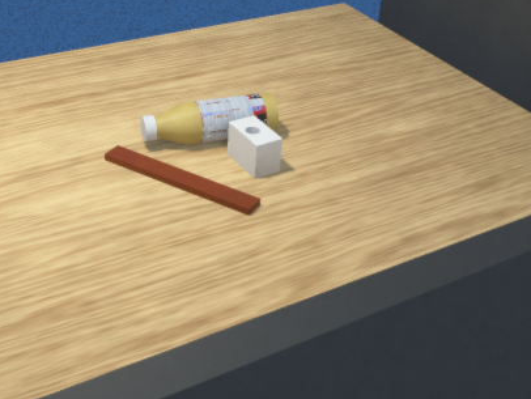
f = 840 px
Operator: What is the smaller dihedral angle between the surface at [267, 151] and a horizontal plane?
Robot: Roughly 89 degrees
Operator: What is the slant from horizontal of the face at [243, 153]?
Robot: Roughly 90 degrees
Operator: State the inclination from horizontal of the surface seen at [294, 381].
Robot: Roughly 90 degrees
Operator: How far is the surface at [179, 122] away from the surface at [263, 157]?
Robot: Roughly 0.112 m
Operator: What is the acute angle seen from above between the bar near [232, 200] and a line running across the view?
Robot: Roughly 29 degrees
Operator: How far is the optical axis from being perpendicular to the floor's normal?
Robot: Roughly 34 degrees
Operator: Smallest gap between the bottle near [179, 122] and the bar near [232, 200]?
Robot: Roughly 0.019 m
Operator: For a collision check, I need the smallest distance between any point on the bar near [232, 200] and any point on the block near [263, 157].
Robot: Roughly 0.042 m
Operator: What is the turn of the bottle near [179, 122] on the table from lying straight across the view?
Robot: Roughly 21 degrees
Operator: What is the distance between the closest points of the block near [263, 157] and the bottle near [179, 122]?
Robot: Roughly 0.008 m
